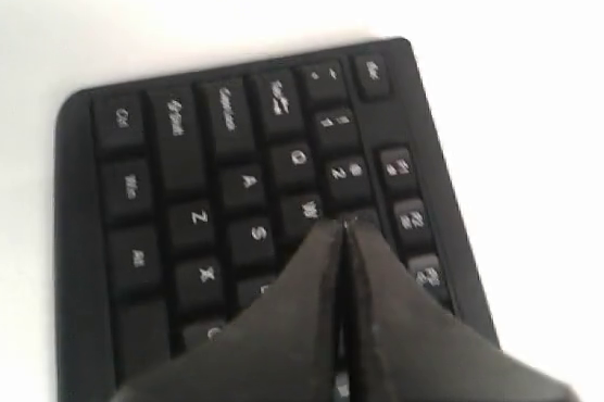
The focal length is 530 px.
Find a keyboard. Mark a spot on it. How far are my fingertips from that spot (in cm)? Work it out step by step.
Where the fingertips would meet: at (344, 287), depth ≈ 12.0 cm
Keyboard: at (197, 177), depth ≈ 18.9 cm
Ahead = object depth − fingertip depth = 18.9 − 12.0 = 6.9 cm
Right of the fingertips ≈ -5.1 cm
Down from the fingertips ≈ -1.9 cm
Distance = √(ahead² + right² + down²) = √(6.9² + (-5.1)² + (-1.9)²) = 8.8 cm
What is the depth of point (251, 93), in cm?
20.1
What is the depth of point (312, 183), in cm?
19.3
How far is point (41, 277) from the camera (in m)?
0.192
